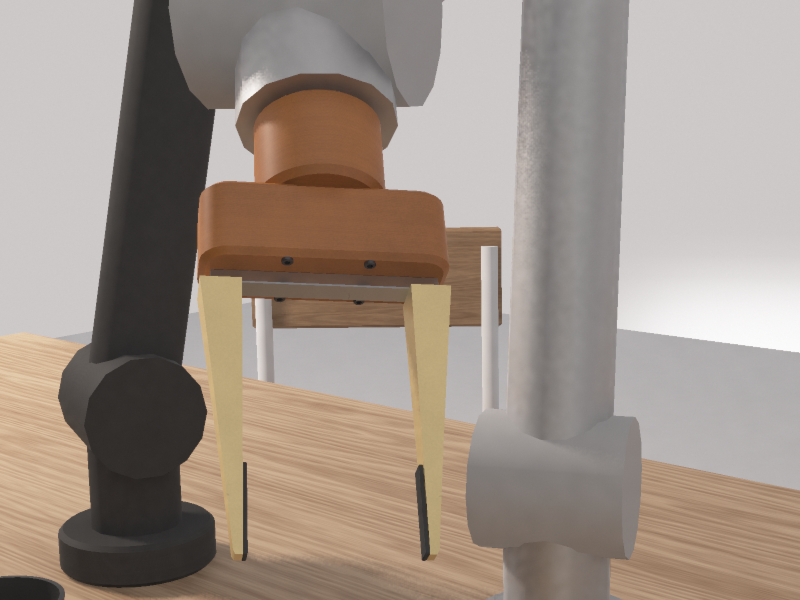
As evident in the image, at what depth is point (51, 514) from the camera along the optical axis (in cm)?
128.1

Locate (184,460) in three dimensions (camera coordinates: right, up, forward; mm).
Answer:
(-176, -131, 1101)

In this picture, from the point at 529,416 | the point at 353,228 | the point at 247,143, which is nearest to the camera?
the point at 353,228

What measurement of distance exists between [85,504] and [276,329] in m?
4.655

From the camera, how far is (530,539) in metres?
0.887

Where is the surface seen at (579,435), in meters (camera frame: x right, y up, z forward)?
(0.117, -0.088, 0.879)

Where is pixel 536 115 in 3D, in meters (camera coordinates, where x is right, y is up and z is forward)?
(0.091, 0.123, 0.896)

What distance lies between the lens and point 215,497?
1323 millimetres

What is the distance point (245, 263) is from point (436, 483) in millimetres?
119

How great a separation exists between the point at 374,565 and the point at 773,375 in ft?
13.102

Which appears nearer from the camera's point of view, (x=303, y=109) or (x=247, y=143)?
(x=303, y=109)

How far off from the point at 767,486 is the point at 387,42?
0.872 m

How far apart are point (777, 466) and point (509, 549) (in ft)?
9.986

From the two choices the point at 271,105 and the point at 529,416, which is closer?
the point at 271,105

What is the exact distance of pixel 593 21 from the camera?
88.8cm

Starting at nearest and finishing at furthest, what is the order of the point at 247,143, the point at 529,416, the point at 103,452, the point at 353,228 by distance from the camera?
the point at 353,228
the point at 247,143
the point at 529,416
the point at 103,452

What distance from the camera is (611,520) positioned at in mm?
859

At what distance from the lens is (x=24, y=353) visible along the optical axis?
2040 mm

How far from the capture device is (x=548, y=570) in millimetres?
887

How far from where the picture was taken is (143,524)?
1111 millimetres

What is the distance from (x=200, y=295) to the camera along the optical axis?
544 mm

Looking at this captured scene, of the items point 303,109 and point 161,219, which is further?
point 161,219

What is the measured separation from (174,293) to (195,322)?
5.126m
